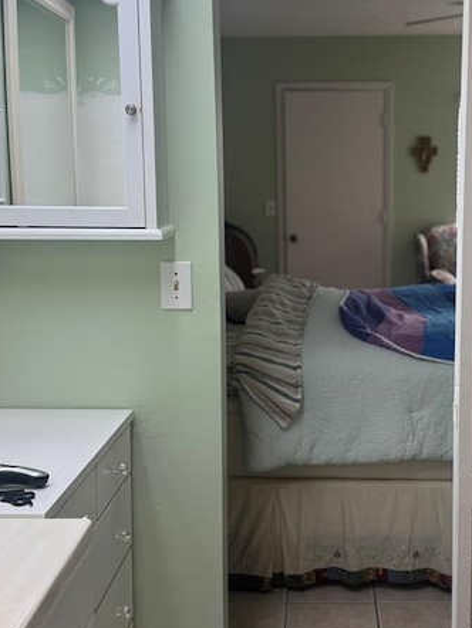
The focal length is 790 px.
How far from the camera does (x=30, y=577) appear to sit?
120cm

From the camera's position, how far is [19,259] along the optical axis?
83.7 inches

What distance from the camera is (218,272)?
209cm

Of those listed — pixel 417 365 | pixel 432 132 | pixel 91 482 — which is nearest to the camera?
pixel 91 482

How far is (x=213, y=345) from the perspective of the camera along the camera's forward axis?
211 centimetres

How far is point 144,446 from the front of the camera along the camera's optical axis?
85.5 inches

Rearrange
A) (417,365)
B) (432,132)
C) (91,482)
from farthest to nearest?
(432,132) → (417,365) → (91,482)

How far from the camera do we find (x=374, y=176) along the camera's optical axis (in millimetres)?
5666

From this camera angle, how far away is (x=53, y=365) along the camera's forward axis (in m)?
2.16

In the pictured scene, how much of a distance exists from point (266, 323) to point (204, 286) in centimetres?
95

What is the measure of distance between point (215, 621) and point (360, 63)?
4.37 meters

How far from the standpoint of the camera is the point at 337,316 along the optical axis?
10.7 ft

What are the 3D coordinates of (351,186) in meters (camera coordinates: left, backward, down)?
(-0.85, -5.69, -0.93)

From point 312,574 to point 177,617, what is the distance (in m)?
0.80

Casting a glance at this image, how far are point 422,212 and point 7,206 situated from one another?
13.8 feet

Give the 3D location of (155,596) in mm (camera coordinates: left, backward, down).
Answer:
(215, -2224, 770)

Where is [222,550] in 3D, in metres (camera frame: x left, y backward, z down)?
(0.03, -2.20, 0.65)

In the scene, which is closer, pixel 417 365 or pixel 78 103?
pixel 78 103

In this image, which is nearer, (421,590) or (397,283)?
(421,590)

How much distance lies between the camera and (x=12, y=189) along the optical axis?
6.47 feet

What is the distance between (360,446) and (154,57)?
1.49 m

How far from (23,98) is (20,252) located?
0.40 m
